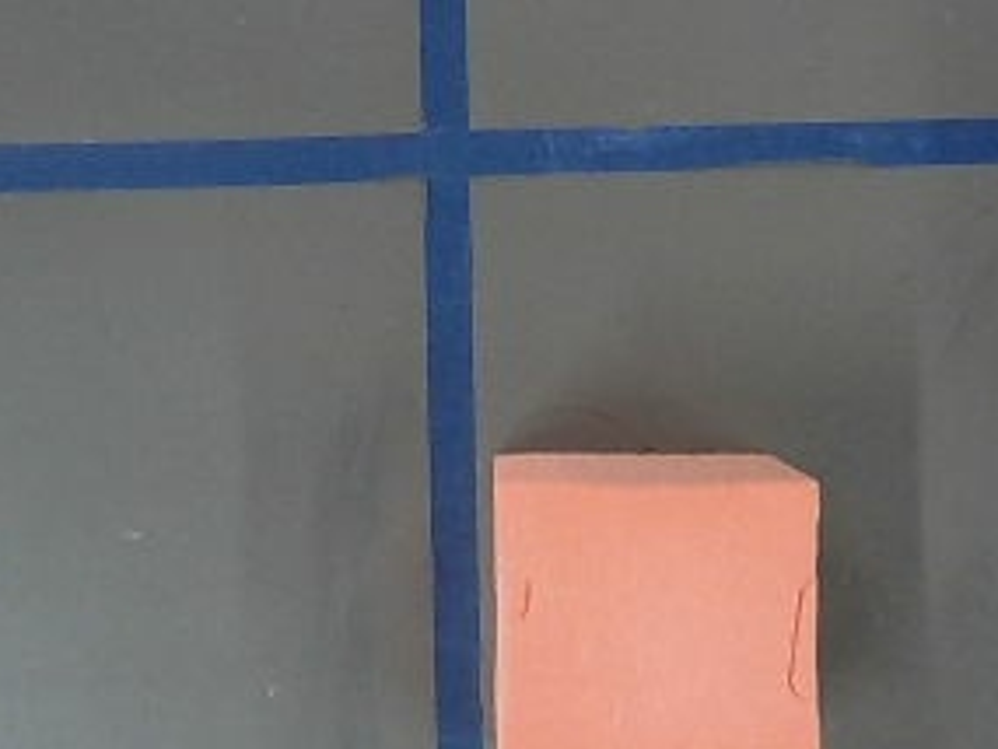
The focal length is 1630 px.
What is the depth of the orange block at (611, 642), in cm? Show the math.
Real span ~ 5.7 cm
Edge pixels: (495, 642), (817, 642)
Apparent span = 817 - 495 = 322 px
Depth = focal length * real span / apparent span = 1630 * 5.7 / 322 = 28.9 cm
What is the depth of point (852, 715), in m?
0.35
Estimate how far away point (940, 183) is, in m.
0.34
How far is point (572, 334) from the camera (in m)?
0.34
